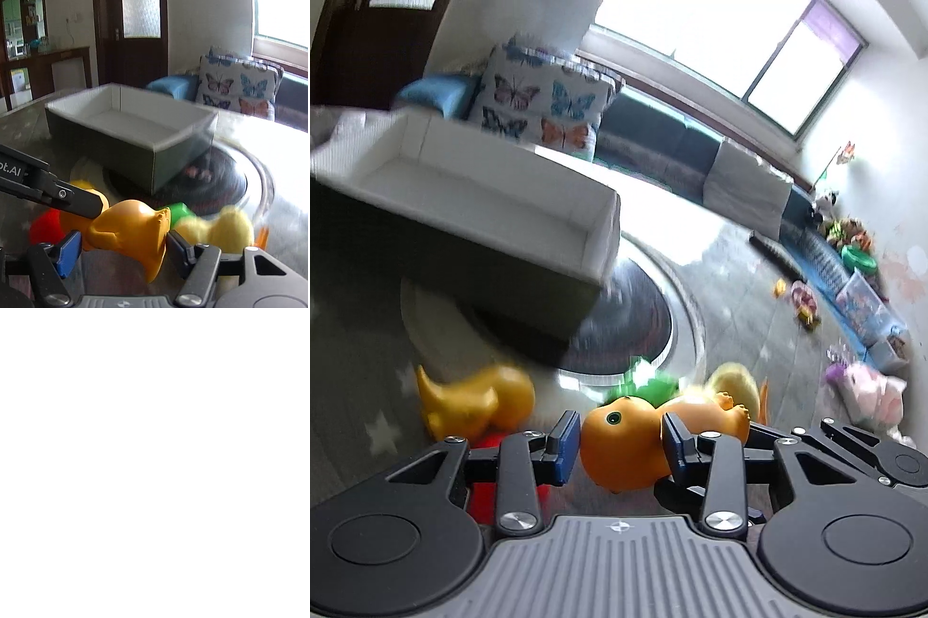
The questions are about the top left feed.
Distance (the red ball at (46, 228), the green packet at (179, 211))	143mm
point (51, 32) / the box at (111, 149) distance	2941mm
deeper object, the red ball at (46, 228) vs the yellow plush chick at (229, 228)	the red ball
depth to point (6, 174)	87mm
the box at (111, 149) z-depth	316mm
camera depth of the green packet at (179, 211)	236mm
nearest pick (point (257, 157), point (72, 42))	point (257, 157)
point (51, 32) depth (from camera)	2438mm
